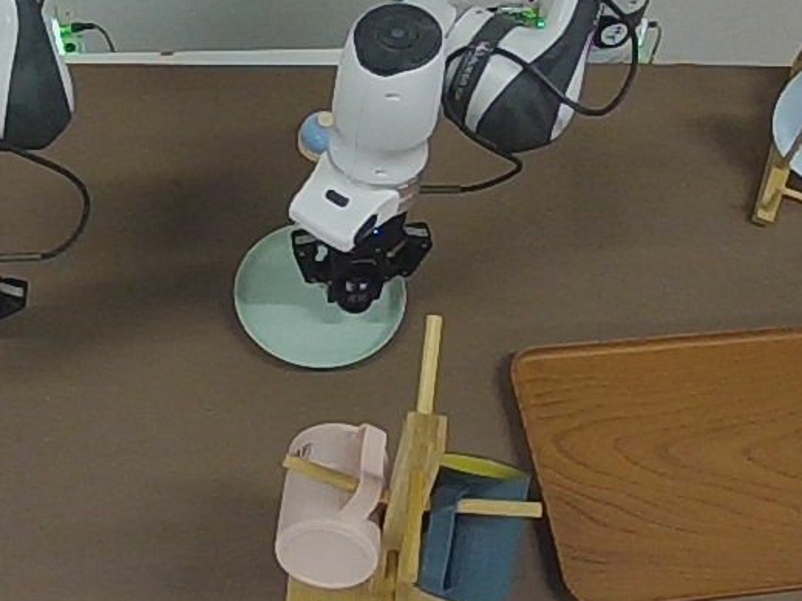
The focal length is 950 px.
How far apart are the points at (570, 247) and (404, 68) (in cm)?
45.9
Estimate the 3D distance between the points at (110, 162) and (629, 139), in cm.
63.6
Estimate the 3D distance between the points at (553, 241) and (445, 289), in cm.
14.6
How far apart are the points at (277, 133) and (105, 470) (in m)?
0.467
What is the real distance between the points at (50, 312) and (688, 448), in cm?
66.8
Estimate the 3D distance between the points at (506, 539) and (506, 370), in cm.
31.6
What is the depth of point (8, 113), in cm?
75.4
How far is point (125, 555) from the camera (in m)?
0.871
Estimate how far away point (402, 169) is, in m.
0.792
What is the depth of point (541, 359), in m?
0.987
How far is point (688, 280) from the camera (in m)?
1.053
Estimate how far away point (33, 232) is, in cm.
108.3
